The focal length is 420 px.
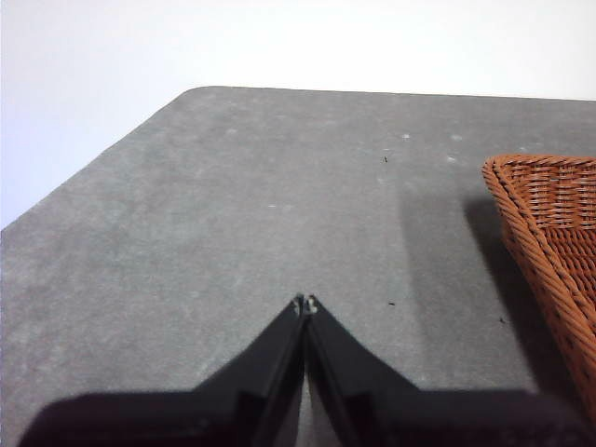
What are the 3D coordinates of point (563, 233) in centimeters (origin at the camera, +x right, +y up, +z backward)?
(21.6, -0.8, -35.5)

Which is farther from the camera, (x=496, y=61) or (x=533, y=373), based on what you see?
(x=496, y=61)

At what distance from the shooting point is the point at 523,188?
14.03 inches

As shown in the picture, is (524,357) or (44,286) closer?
(524,357)

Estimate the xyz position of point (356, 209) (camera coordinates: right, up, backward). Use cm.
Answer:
(4.9, 1.4, -40.2)

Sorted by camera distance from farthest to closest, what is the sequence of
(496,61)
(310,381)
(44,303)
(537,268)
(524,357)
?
(496,61), (44,303), (524,357), (537,268), (310,381)

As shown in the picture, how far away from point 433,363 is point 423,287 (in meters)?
0.07

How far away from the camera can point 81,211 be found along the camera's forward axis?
0.40 m

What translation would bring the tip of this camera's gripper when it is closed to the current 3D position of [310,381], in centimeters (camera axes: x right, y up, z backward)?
(0.0, -1.2, 1.2)

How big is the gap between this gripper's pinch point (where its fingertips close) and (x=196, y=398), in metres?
0.07

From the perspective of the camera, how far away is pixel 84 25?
69.3 centimetres

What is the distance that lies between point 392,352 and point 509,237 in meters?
0.14

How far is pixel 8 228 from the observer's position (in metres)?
0.37

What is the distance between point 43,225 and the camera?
1.229 ft

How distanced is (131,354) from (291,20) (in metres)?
0.59

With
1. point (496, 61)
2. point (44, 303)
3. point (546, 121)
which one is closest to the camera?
point (44, 303)

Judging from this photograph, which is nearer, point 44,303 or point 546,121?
point 44,303

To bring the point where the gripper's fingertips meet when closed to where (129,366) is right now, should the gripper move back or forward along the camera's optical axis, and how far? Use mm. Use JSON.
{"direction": "forward", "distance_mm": 128}

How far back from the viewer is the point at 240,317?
285 mm

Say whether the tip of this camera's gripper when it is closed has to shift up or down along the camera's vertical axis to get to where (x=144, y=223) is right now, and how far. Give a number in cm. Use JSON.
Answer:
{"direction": "up", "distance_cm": 3.1}

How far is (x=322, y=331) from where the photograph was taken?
0.10 meters

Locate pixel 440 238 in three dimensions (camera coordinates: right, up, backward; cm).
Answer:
(11.6, -1.3, -36.3)

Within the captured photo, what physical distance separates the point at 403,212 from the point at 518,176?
0.327 feet

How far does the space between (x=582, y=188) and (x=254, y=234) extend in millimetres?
278

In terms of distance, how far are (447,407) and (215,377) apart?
4.7cm

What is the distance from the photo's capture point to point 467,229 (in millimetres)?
374

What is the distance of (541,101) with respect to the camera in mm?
677
